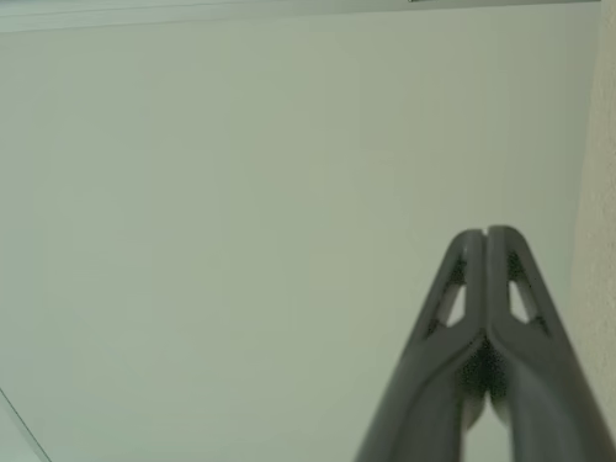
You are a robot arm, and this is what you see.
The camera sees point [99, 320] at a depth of 104.7 centimetres.
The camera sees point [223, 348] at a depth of 106.1 centimetres.
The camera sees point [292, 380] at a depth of 109.0 centimetres.
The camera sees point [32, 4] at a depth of 78.8 centimetres.
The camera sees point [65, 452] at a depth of 124.0 centimetres.
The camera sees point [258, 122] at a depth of 83.5 centimetres.
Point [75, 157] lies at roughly 89.4 centimetres from the camera.
